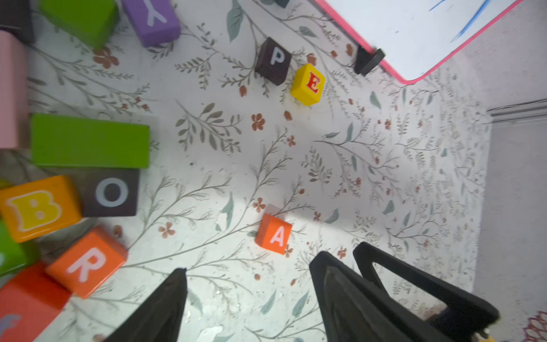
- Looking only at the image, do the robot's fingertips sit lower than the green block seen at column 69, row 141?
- Yes.
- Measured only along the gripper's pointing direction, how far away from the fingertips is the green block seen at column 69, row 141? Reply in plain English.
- Close to 5.4 centimetres.
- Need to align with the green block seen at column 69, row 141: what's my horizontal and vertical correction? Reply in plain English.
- 12.2 centimetres left and 4.8 centimetres up to line up with the green block seen at column 69, row 141.
